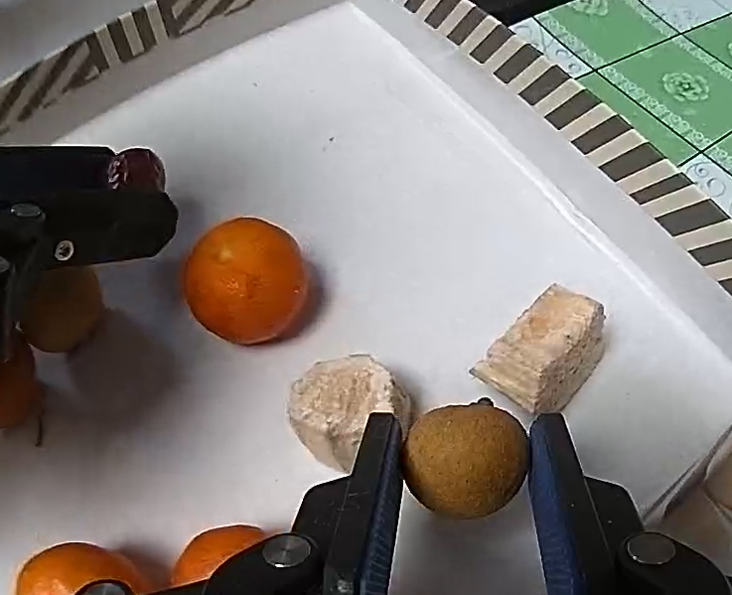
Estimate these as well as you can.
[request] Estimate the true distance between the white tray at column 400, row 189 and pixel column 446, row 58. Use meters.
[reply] 0.054
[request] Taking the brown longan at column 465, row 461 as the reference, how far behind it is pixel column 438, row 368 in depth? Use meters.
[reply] 0.048
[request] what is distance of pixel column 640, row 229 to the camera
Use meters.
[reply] 0.155
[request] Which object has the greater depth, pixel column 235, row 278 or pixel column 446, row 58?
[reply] pixel column 446, row 58
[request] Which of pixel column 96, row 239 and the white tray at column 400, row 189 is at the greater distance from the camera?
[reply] white tray at column 400, row 189
